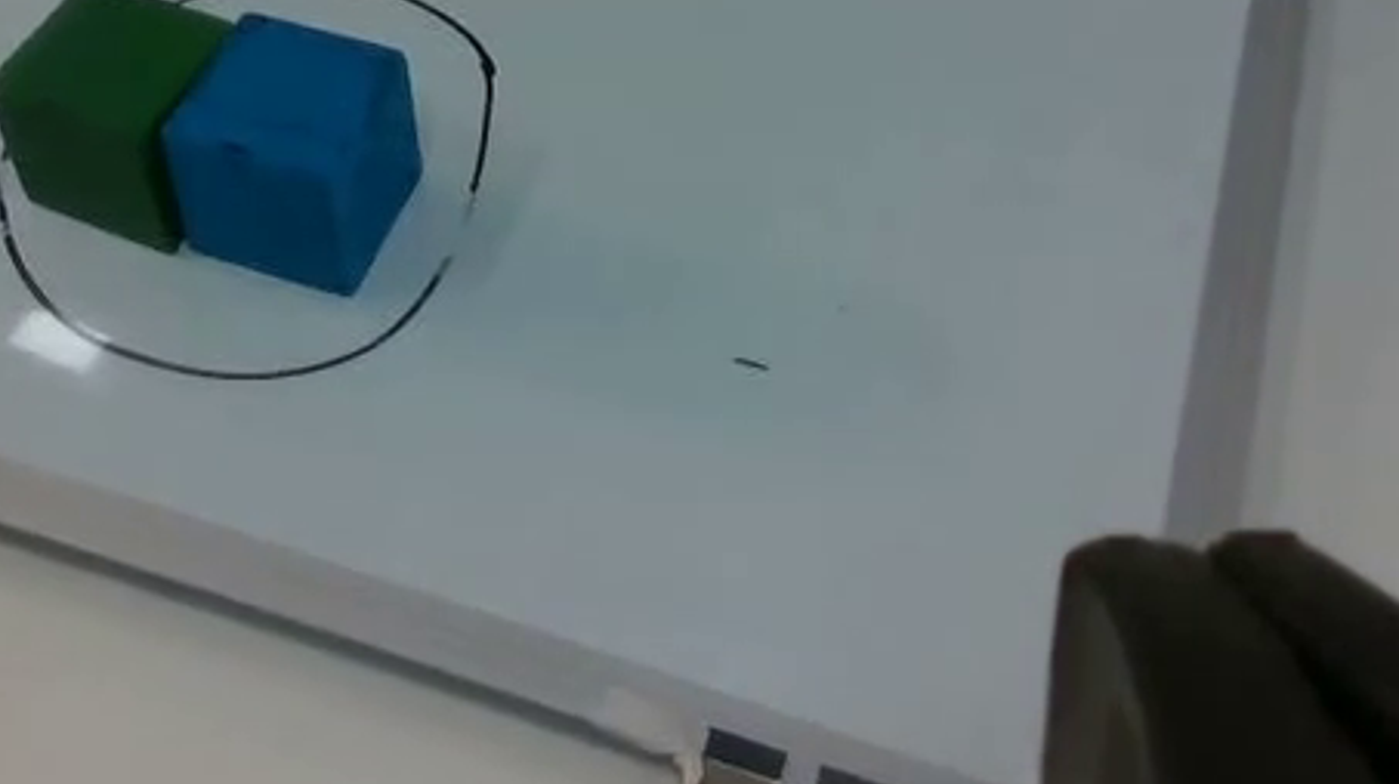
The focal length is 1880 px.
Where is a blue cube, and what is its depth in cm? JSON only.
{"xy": [294, 146], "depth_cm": 47.0}
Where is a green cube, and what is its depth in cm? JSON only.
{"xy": [88, 91], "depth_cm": 49.1}
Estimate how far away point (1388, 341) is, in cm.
47.4
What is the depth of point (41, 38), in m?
0.506
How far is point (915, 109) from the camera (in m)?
0.533
